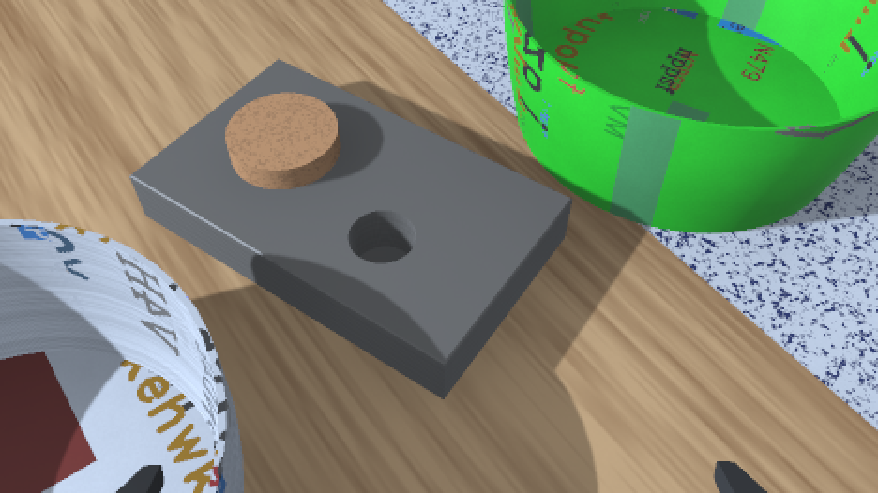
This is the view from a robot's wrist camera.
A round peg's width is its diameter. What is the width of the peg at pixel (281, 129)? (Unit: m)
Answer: 0.034
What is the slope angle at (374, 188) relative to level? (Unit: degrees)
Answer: 0
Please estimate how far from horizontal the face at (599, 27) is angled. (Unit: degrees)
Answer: 0
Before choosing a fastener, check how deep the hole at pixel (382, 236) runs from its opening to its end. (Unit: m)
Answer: 0.017
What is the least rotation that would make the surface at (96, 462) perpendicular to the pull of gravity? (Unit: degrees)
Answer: 0
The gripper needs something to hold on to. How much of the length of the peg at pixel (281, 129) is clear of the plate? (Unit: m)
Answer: 0.008
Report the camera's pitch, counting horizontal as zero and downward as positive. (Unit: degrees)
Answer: 52
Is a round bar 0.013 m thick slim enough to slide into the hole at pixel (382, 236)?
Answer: yes
